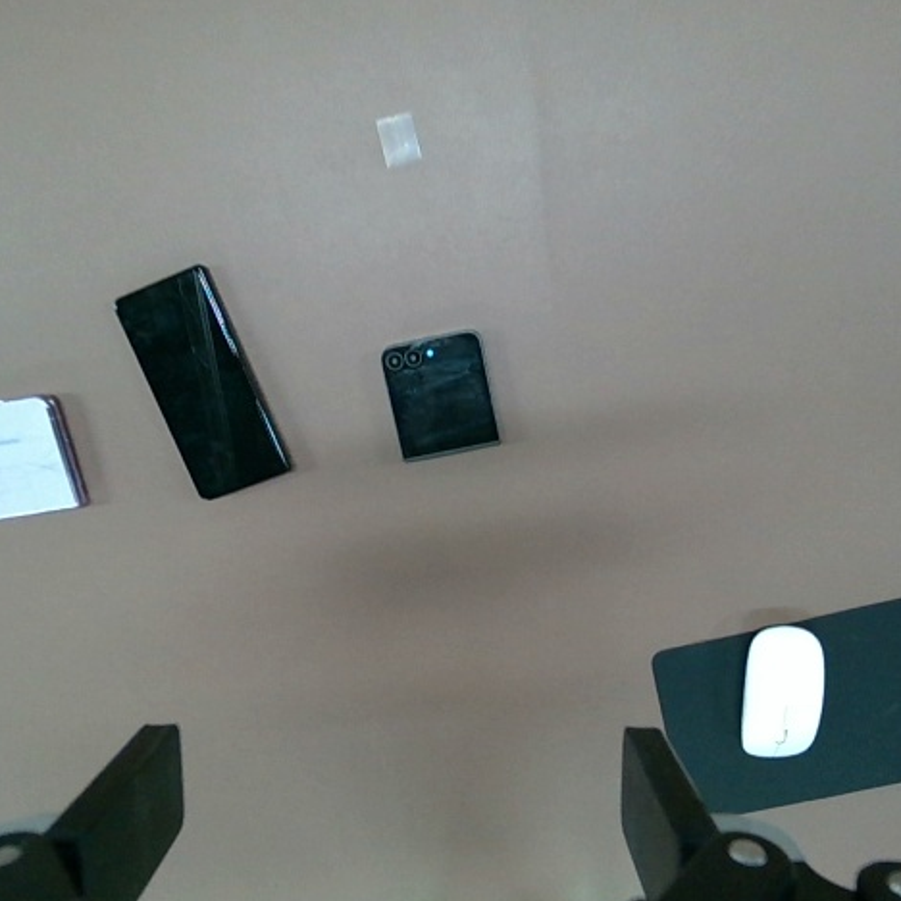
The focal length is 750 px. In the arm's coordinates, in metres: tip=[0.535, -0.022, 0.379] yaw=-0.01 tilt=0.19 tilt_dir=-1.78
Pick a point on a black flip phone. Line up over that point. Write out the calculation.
Black flip phone: pixel (443, 397)
Spot straight below the gripper: (456, 406)
Gap right in the picture ≈ -0.009 m
Gap up in the picture ≈ 0.006 m
Picture right, in the arm's axes = (cos(yaw), sin(yaw)) = (cos(-0.01), sin(-0.01)) = (1.000, -0.010)
Picture up, in the arm's axes = (-sin(yaw), cos(yaw)) = (0.010, 1.000)
Move = gap right · picture right + gap up · picture up = -0.009 · (1.000, -0.010) + 0.006 · (0.010, 1.000) = (-0.009, 0.006) m
Goal = tip + move = (0.535, -0.022) + (-0.009, 0.006) = (0.526, -0.016) m
Distance to move = √((-0.009)² + 0.006²) = 0.011 m
Lined up before the move (within 0.02 m)? 0.011 < 0.02, so yes
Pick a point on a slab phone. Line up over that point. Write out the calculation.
Slab phone: pixel (205, 382)
Spot straight below the gripper: (456, 406)
Gap right in the picture ≈ -0.180 m
Gap up in the picture ≈ 0.020 m
Picture right, in the arm's axes = (cos(yaw), sin(yaw)) = (cos(-0.01), sin(-0.01)) = (1.000, -0.010)
Picture up, in the arm's axes = (-sin(yaw), cos(yaw)) = (0.010, 1.000)
Move = gap right · picture right + gap up · picture up = -0.180 · (1.000, -0.010) + 0.020 · (0.010, 1.000) = (-0.180, 0.022) m
Goal = tip + move = (0.535, -0.022) + (-0.180, 0.022) = (0.355, 0.000) m
Distance to move = √((-0.180)² + 0.022²) = 0.181 m
Lined up before the move (within 0.02 m)? 0.181 ≥ 0.02, so no
